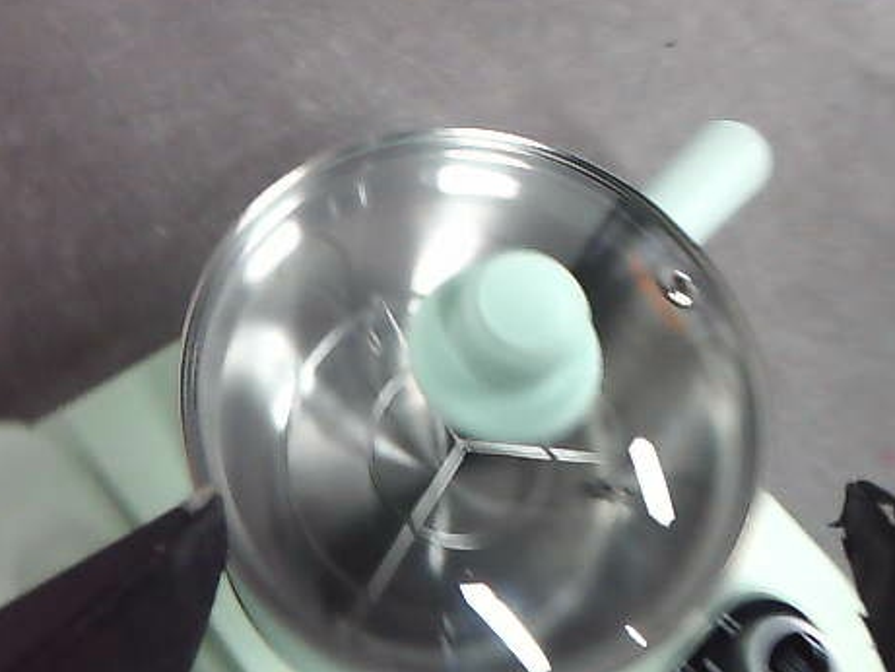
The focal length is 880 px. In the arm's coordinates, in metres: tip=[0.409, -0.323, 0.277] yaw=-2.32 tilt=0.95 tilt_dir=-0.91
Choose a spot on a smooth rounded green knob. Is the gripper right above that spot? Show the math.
Smooth rounded green knob: pixel (507, 368)
Where the gripper would land: (454, 658)
Error right in the image ≈ 0.005 m
Error up in the image ≈ 0.055 m
Image right, in the arm's axes = (cos(yaw), sin(yaw)) = (cos(-2.32), sin(-2.32)) = (-0.681, -0.732)
Image up, in the arm's axes = (-sin(yaw), cos(yaw)) = (0.732, -0.681)
Move = error right * image right + error up * image up = 0.005 * (-0.681, -0.732) + 0.055 * (0.732, -0.681) = (0.037, -0.041) m
Target = tip + move = (0.409, -0.323) + (0.037, -0.041) = (0.446, -0.364) m
Length of the move = sqrt(0.037^2 + (-0.041)^2) = 0.055 m
Lined up (within 0.02 m)? 0.055 >= 0.02, so no
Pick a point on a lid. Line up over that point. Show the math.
Lid: pixel (468, 387)
Where the gripper would land: (454, 658)
Error right in the image ≈ -0.003 m
Error up in the image ≈ 0.055 m
Image right, in the arm's axes = (cos(yaw), sin(yaw)) = (cos(-2.32), sin(-2.32)) = (-0.681, -0.732)
Image up, in the arm's axes = (-sin(yaw), cos(yaw)) = (0.732, -0.681)
Move = error right * image right + error up * image up = -0.003 * (-0.681, -0.732) + 0.055 * (0.732, -0.681) = (0.042, -0.035) m
Target = tip + move = (0.409, -0.323) + (0.042, -0.035) = (0.451, -0.358) m
Length of the move = sqrt(0.042^2 + (-0.035)^2) = 0.055 m
Lined up before moving (within 0.02 m)? 0.055 >= 0.02, so no
